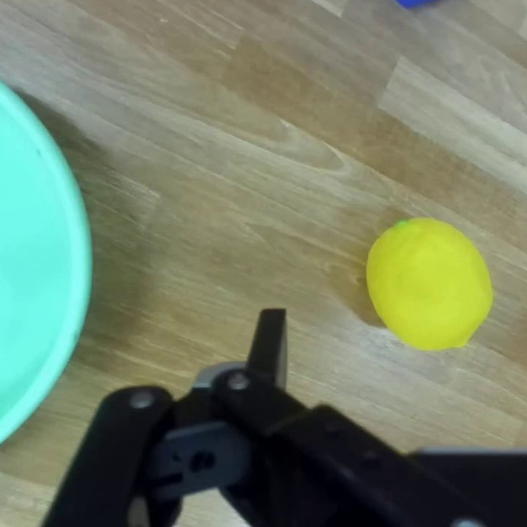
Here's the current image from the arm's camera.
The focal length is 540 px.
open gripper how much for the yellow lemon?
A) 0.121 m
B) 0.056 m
B)
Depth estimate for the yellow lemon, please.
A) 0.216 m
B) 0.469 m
A)
